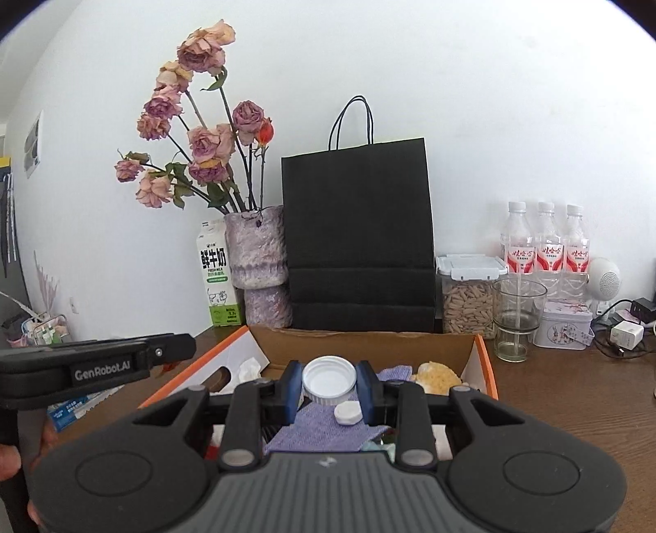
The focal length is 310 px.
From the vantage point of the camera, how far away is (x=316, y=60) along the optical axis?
0.50m

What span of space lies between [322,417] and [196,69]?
1.526 feet

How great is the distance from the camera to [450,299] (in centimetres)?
46.2

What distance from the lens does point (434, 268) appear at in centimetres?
45.0

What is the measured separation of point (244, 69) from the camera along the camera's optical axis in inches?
21.63

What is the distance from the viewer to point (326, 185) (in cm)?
48.2

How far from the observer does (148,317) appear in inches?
36.11

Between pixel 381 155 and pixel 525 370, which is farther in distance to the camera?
pixel 381 155

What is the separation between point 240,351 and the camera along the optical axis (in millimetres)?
421

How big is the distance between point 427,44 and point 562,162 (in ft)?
1.13

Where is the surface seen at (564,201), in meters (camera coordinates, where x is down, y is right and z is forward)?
(-0.179, 0.446, 0.431)

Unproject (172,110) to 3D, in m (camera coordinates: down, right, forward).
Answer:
(-0.304, -0.257, 0.382)

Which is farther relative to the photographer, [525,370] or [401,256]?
[401,256]

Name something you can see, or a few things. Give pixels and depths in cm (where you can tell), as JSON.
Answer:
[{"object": "small white disc", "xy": [347, 413], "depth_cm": 26.6}, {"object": "white bottle cap", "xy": [329, 379]}, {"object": "tin", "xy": [568, 324], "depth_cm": 37.5}, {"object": "snack jar", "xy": [468, 295], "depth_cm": 44.9}, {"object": "purple cloth", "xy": [324, 435], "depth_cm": 25.1}, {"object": "yellow plush toy", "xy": [437, 373], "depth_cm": 30.6}]

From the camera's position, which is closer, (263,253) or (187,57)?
(187,57)

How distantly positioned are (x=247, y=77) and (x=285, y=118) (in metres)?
0.16

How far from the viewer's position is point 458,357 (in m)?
0.36

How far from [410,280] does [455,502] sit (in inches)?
17.61
